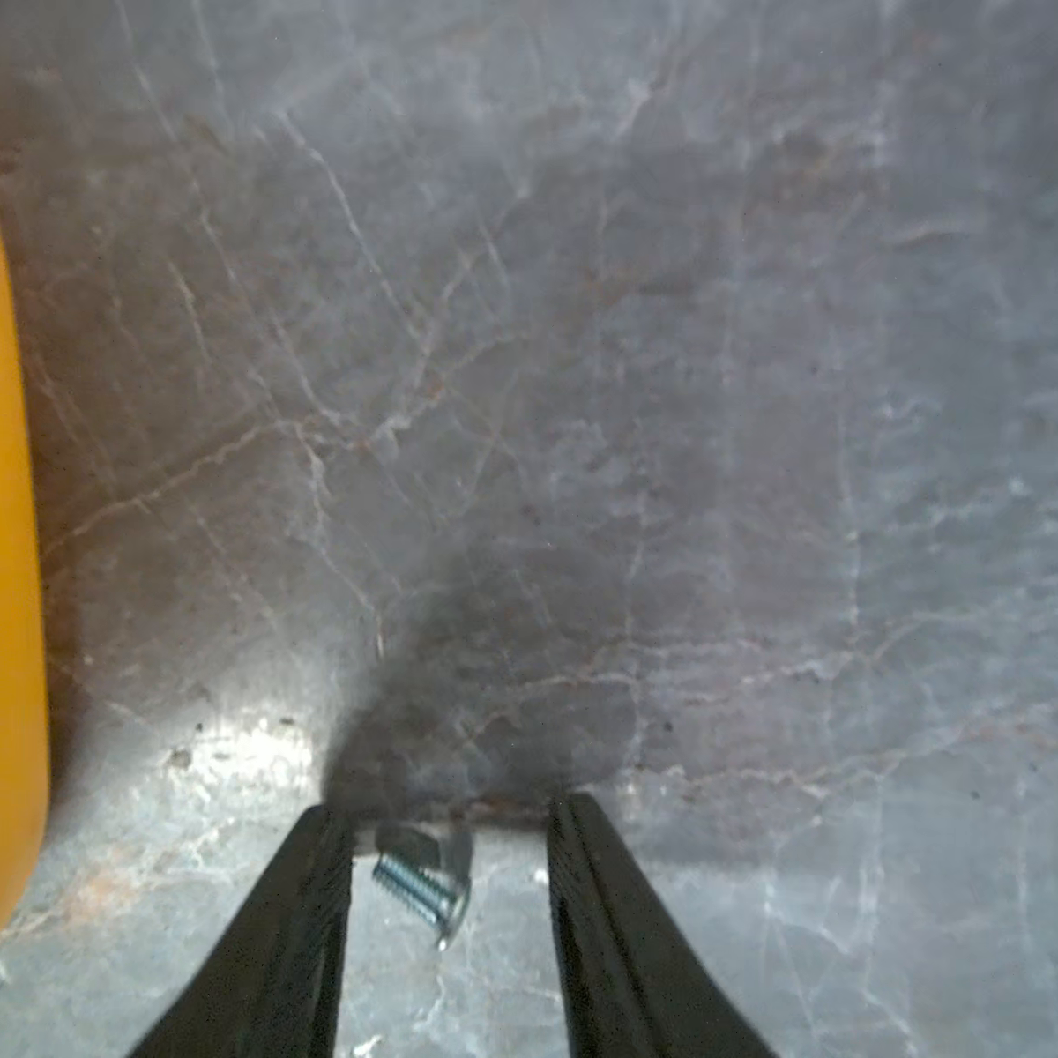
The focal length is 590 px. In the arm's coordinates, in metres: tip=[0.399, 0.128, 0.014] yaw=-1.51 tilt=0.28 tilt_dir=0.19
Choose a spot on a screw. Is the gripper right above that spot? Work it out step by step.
Screw: at (418, 887)
Where the gripper would land: (454, 833)
Gap right in the picture ≈ -0.006 m
Gap up in the picture ≈ -0.007 m
Picture right, in the arm's axes = (cos(yaw), sin(yaw)) = (cos(-1.51), sin(-1.51)) = (0.061, -0.998)
Picture up, in the arm's axes = (-sin(yaw), cos(yaw)) = (0.998, 0.061)
Move = gap right * picture right + gap up * picture up = -0.006 * (0.061, -0.998) + (-0.007) * (0.998, 0.061) = (-0.007, 0.006) m
New position = tip + move = (0.399, 0.128) + (-0.007, 0.006) = (0.392, 0.134) m
Length of the move = sqrt((-0.007)^2 + 0.006^2) = 0.009 m
Lined up (within 0.02 m)? 0.009 < 0.02, so yes
